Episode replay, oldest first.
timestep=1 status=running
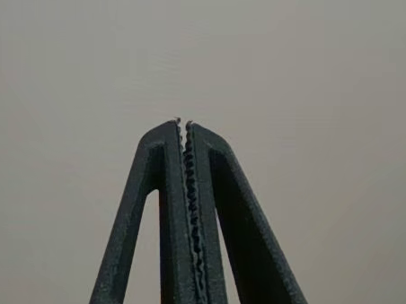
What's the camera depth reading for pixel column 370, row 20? about 20.0 inches
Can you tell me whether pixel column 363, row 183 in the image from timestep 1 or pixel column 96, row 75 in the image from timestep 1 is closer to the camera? pixel column 96, row 75 in the image from timestep 1
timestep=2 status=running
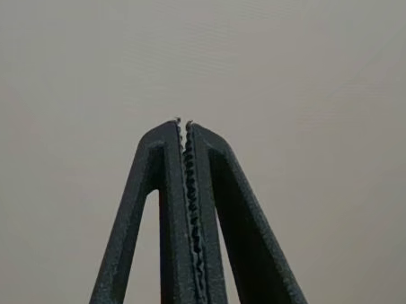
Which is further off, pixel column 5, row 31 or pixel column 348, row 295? pixel column 348, row 295
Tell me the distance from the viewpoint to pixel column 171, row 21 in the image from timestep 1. about 19.1 inches
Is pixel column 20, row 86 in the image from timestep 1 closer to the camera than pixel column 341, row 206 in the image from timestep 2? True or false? true
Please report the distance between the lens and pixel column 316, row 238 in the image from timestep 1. about 25.6 inches
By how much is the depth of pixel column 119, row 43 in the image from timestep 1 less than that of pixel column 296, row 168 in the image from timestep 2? 3.9 inches
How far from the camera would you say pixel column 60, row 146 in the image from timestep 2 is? about 21.3 inches
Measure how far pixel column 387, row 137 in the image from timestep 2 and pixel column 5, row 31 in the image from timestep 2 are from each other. about 14.5 inches
